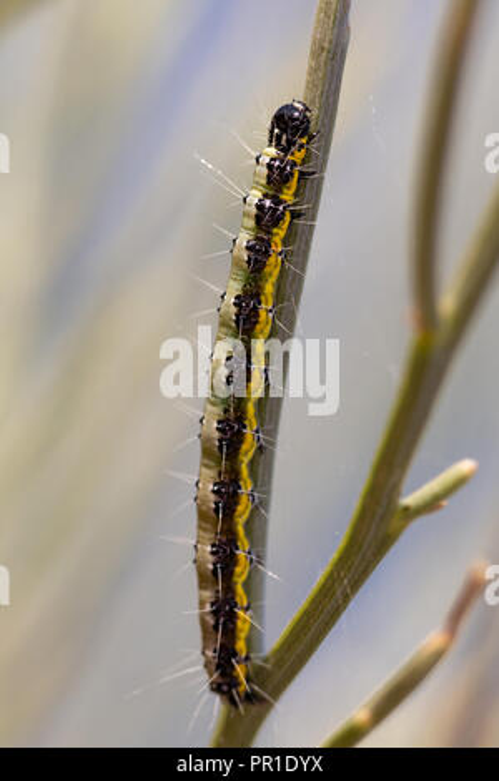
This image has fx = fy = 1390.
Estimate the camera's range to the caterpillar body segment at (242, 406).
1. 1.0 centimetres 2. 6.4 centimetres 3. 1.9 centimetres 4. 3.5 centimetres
2
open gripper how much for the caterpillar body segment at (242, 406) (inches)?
0.1 inches
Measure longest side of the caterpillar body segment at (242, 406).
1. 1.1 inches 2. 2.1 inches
1
